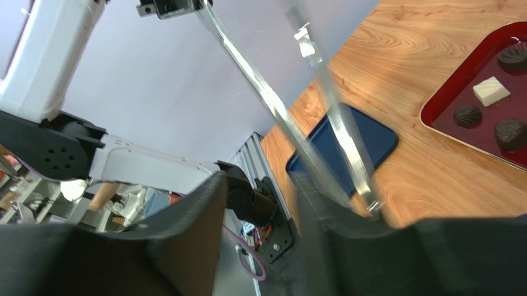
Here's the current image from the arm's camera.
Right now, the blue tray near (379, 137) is 35cm from the gripper tips.
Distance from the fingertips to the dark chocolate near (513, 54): 38cm.
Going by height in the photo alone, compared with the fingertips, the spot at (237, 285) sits lower.
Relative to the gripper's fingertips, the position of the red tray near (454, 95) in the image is higher.
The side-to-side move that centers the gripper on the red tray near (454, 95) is 27cm right.
